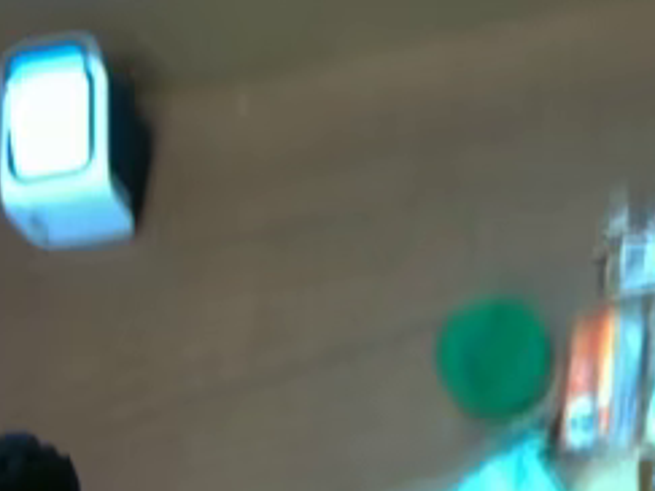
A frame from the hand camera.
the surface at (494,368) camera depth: 19.1 inches
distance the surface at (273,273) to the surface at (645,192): 11.0 inches
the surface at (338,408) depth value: 23.7 inches
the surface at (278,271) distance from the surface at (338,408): 4.8 inches
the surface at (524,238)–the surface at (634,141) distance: 4.4 inches
